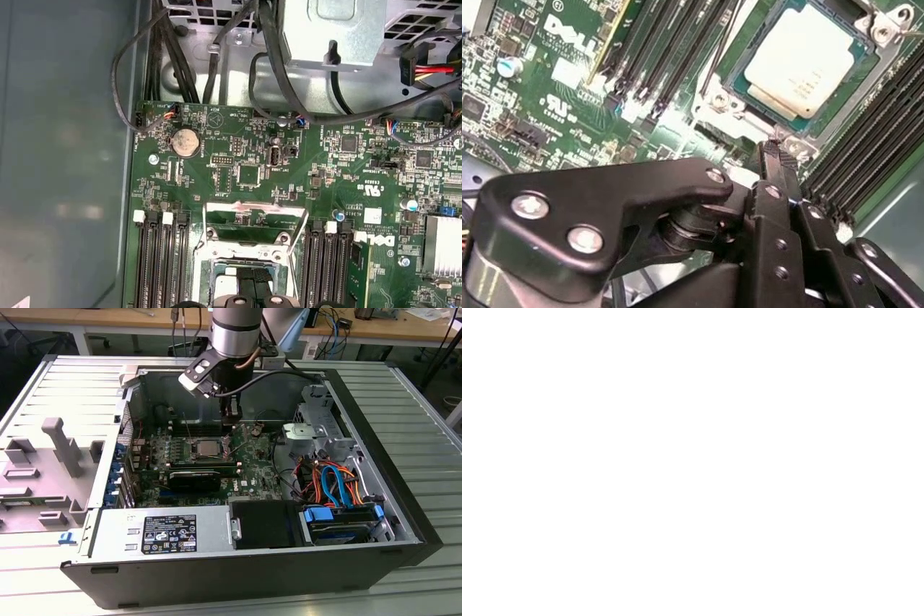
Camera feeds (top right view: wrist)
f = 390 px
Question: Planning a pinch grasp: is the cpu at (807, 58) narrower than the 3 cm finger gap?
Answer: nope

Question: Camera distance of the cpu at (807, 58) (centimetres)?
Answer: 18.4 cm

